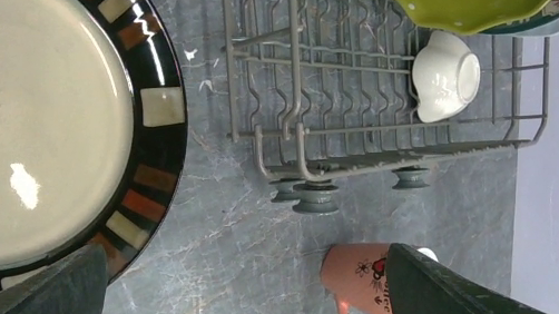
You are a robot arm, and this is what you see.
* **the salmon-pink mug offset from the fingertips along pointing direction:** 13.8 cm
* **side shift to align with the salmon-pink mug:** right: 9.0 cm
